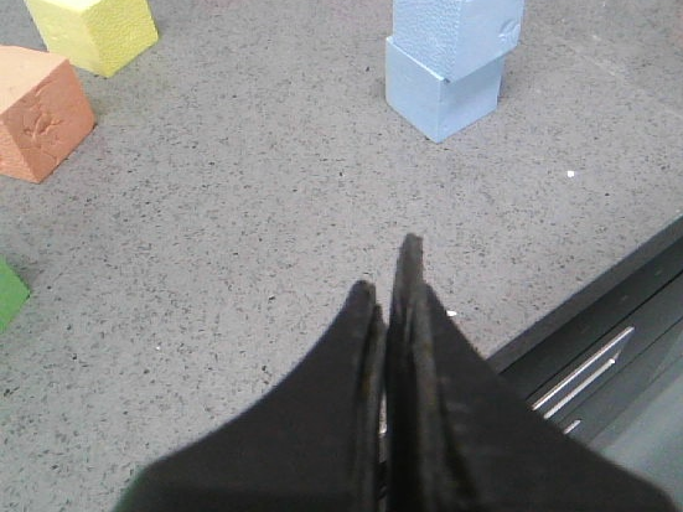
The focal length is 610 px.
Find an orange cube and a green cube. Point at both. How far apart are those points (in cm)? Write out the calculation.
Orange cube: at (45, 109), depth ≈ 39.4 cm
Green cube: at (15, 294), depth ≈ 33.8 cm
Gap across the image ≈ 11.0 cm
Depth gap = 39.4 − 33.8 = 5.6 cm
Total distance = √(gap across the image² + depth gap²) = √(11.0² + 5.6²) = 12.3 cm
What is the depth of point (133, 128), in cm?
44.2
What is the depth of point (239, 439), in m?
0.066
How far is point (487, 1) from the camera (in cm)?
36.1
